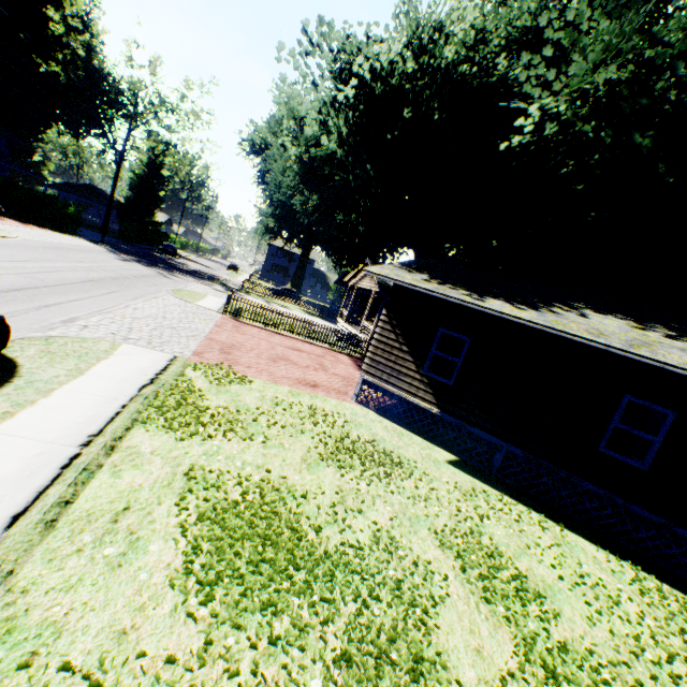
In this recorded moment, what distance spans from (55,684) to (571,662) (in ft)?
19.0

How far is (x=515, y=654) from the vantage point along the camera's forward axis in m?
4.36

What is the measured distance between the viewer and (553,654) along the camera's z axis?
178 inches

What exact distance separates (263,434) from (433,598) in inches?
175

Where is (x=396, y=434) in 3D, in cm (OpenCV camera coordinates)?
(166, 283, 1073)

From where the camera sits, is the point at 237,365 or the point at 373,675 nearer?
the point at 373,675

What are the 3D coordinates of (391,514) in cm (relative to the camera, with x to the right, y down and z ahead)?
(89, 320, 641)

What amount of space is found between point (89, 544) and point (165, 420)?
3.09 meters

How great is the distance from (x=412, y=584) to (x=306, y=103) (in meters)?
17.6

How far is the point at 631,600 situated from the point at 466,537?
3231 millimetres

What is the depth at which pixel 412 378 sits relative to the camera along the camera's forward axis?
37.5 ft

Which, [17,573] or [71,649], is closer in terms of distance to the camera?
[71,649]

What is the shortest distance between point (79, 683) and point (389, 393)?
32.6ft

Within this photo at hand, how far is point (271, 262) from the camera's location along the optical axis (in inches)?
2867

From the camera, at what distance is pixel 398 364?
11.7m

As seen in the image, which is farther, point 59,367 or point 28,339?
point 28,339

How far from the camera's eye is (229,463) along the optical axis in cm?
618

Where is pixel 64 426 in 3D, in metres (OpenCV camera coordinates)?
(-4.40, 1.31, 5.43)

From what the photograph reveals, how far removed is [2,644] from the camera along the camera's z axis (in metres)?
2.76

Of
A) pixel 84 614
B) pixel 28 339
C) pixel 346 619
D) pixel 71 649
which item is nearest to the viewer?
pixel 71 649

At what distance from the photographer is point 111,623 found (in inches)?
124

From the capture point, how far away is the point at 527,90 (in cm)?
1114

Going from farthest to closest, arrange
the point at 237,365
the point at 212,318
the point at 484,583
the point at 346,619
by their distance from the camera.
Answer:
the point at 212,318 > the point at 237,365 > the point at 484,583 > the point at 346,619
